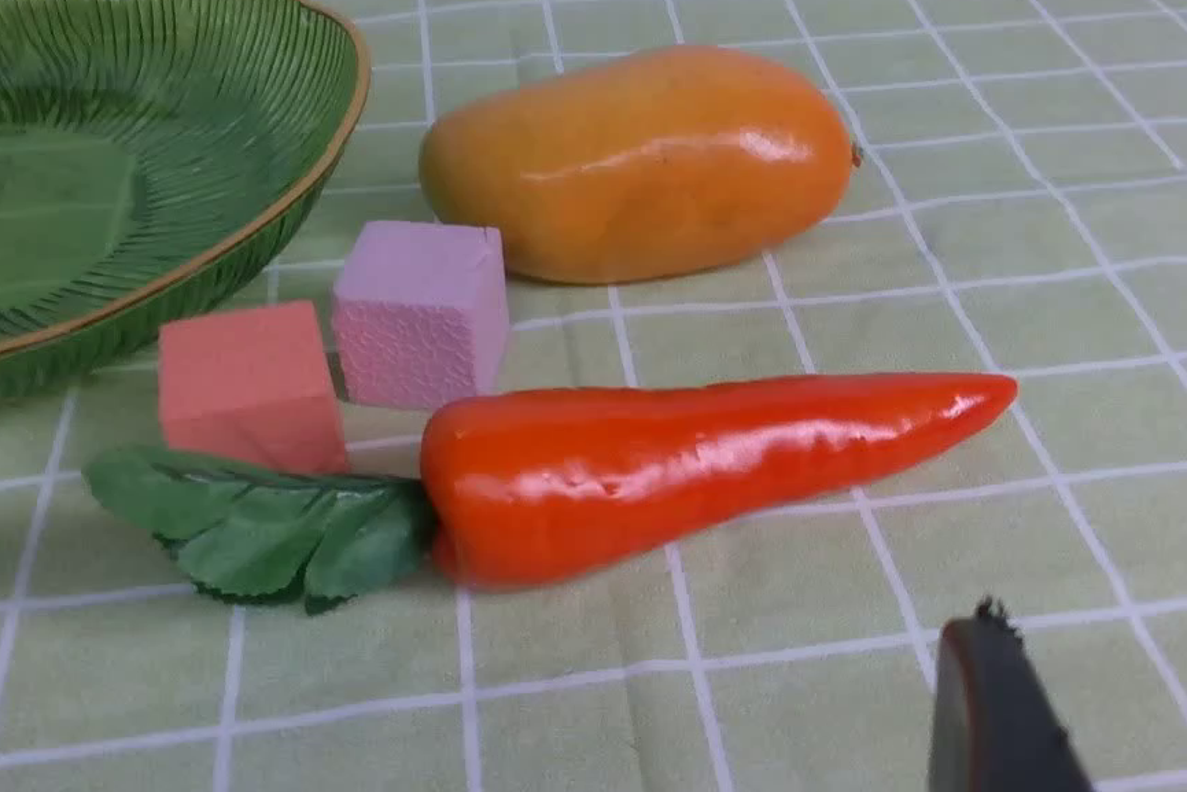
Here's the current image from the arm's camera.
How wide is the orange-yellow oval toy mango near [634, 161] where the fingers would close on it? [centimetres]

6.3 cm.

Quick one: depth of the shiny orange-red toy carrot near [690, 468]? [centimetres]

27.6 cm.

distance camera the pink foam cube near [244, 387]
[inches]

11.1 in.

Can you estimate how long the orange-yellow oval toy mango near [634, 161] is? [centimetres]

12.0 cm.

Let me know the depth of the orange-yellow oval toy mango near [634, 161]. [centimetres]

33.7 cm.

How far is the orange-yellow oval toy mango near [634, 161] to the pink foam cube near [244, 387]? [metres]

0.121 m.

